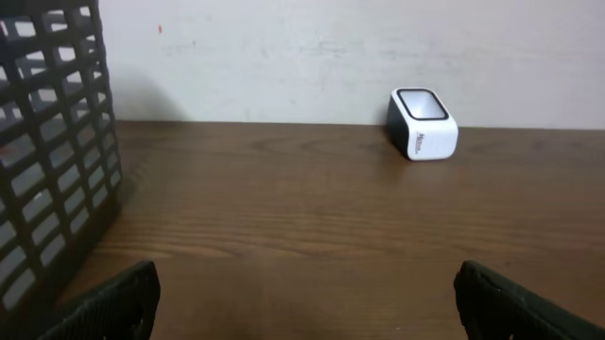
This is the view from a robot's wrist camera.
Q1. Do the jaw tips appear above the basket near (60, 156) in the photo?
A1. no

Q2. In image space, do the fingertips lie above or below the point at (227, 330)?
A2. above

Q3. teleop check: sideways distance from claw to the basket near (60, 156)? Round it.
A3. left by 19 centimeters

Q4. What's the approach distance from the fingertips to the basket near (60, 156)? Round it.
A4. approximately 15 centimeters

